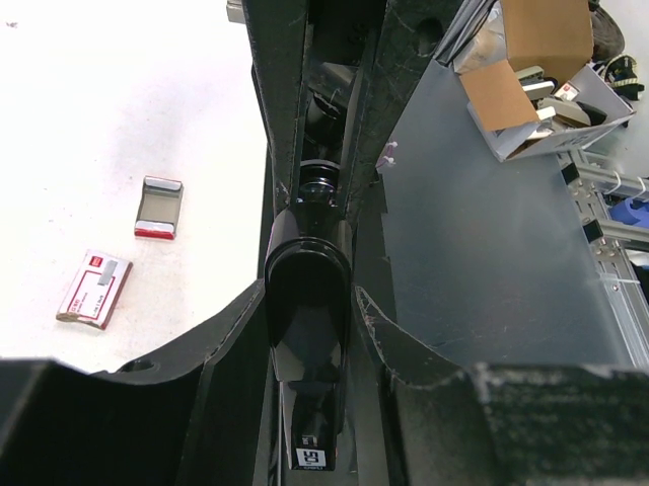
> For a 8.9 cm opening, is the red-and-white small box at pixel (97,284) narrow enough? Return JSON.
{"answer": true}
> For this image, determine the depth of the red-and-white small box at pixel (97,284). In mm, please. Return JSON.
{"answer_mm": 364}
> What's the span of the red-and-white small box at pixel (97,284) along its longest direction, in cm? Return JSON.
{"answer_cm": 6.6}
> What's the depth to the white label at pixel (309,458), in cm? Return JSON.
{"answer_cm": 18.4}
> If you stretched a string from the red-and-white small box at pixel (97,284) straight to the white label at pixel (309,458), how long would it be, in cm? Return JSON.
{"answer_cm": 27.7}
